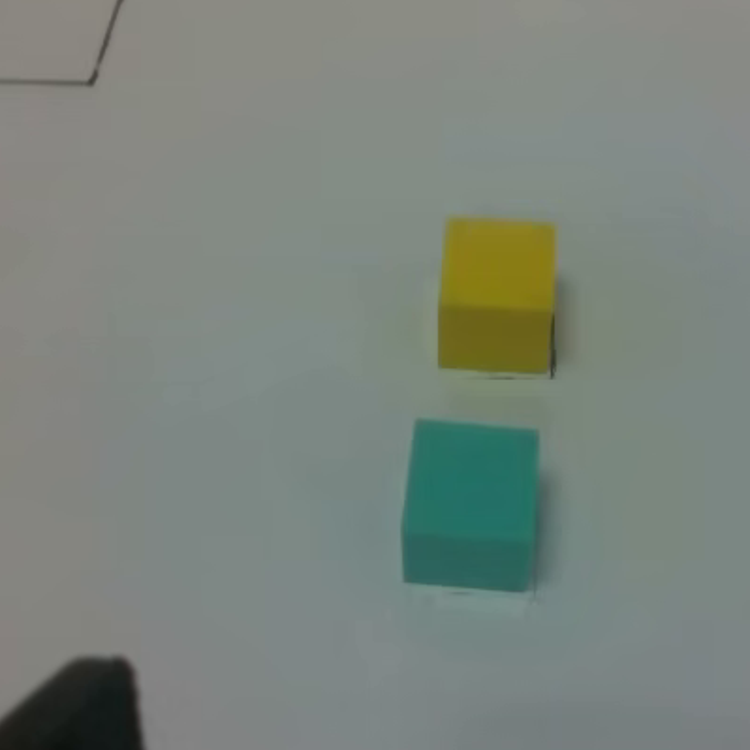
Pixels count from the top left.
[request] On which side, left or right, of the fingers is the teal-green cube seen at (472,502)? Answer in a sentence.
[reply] To line up with the teal-green cube seen at (472,502), the gripper must shift right.
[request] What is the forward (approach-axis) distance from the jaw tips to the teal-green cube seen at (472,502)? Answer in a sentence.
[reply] The remaining forward travel before the fingers are even with the teal-green cube seen at (472,502) is 215 mm.
